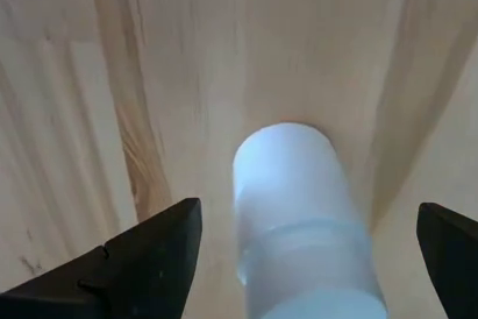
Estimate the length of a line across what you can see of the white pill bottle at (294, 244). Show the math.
True size: about 3.9 cm
Edge pixels: (238, 254), (368, 232)
Size in pixels = sqrt((368 - 238)^2 + (254 - 232)^2) = 132 px
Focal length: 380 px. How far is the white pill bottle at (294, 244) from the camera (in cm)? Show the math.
Depth = focal length * true size / size in pixels = 380 * 3.9 / 132 = 11.2 cm
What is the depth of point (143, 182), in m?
0.153
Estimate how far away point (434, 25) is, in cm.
13.0
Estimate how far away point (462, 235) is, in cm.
8.5
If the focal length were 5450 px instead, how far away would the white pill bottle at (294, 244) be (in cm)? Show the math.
Depth = focal length * true size / size in pixels = 5450 * 3.9 / 132 = 161.0 cm
